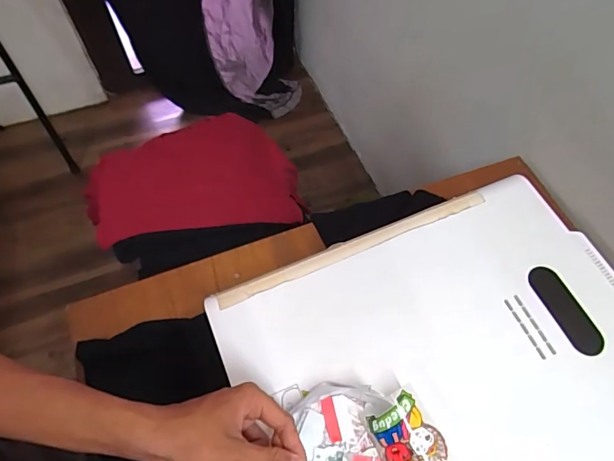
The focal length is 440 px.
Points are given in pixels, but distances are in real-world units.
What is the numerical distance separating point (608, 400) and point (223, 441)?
1.476 ft

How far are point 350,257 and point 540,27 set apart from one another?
1.152m

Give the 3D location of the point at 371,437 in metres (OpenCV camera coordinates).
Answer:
(0.071, 0.227, 0.481)

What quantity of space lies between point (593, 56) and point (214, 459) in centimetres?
154.3

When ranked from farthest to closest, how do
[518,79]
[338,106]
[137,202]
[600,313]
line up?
[338,106] > [518,79] > [137,202] > [600,313]

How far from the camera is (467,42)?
1.471 metres

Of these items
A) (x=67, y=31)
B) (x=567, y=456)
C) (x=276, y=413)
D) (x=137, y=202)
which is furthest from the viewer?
(x=67, y=31)

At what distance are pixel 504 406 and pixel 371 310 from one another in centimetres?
19.0

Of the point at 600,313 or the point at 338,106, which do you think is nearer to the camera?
the point at 600,313

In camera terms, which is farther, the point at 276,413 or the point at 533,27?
the point at 533,27

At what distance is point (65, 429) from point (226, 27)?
188.7 cm

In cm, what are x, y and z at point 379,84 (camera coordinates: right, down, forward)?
(30.2, -61.0, 183.6)

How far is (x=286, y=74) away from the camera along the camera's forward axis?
213.8 centimetres

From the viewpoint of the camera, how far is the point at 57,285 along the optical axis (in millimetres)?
1562

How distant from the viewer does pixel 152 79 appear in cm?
192.5

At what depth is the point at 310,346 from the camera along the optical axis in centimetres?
54.8

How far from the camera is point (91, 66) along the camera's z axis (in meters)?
1.820

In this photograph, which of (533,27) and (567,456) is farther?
(533,27)

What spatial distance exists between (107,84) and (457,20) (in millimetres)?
1452

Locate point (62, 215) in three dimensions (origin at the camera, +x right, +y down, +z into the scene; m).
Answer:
(-0.993, -0.061, 1.776)

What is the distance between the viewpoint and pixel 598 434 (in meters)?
0.499

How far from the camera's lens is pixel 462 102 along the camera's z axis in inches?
62.94

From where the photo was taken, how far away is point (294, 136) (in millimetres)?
1970
